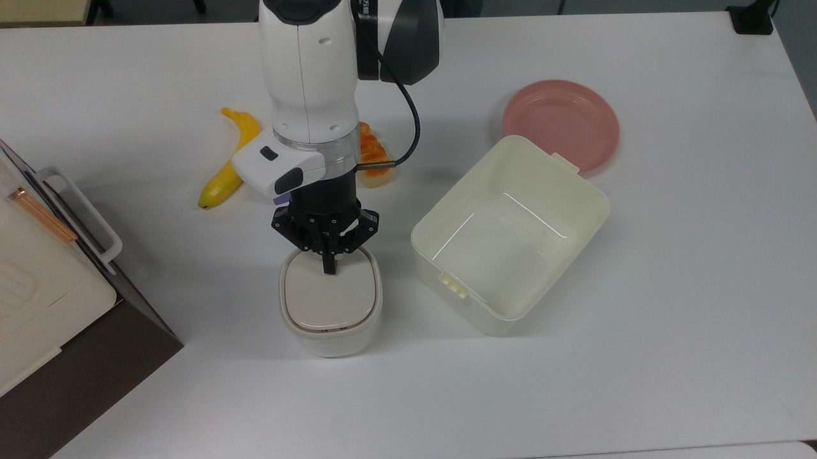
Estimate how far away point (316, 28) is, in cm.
47.3
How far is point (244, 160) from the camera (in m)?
0.559
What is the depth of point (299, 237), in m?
0.685
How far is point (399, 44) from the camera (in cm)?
56.2
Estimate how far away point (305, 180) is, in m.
0.566
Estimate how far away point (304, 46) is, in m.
0.478
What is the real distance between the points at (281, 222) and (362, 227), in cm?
9.5
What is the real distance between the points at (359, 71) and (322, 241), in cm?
20.9
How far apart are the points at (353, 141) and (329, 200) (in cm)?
7.4
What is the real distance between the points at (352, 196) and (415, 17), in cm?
20.0
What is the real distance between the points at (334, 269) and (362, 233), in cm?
8.1
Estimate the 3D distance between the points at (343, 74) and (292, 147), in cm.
9.1
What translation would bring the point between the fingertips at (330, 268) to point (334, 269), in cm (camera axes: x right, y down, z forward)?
0.6, 0.2, -1.4
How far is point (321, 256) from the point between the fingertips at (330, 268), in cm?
3.1
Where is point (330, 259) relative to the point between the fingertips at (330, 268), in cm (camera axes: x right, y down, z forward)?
0.3, -1.3, -2.9
